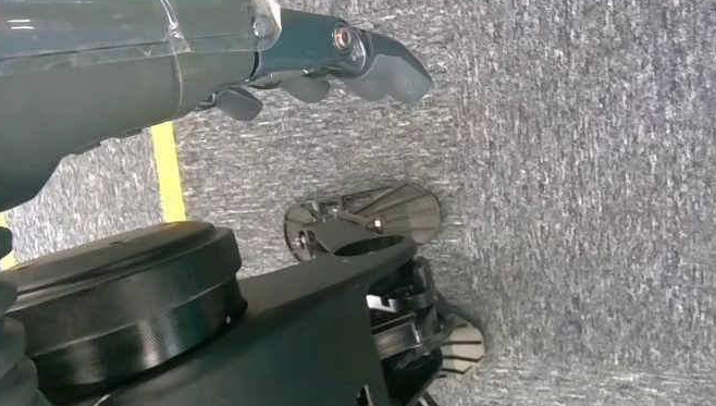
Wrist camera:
depth at the grey carpet floor located at 606,152	450 millimeters
the spot at pixel 447,165 depth (from camera)	489 millimeters
the spot at pixel 698,349 depth (from camera)	447 millimeters
camera-to-spot at pixel 580,321 distance	470 millimeters
the spot at pixel 681,372 camera range	452 millimeters
the spot at pixel 681,372 / the grey carpet floor located at 606,152 distance	213 millimeters
spatial distance the spot at pixel 580,321 to the spot at pixel 698,349	98 millimeters
the spot at pixel 466,198 camera depth	487 millimeters
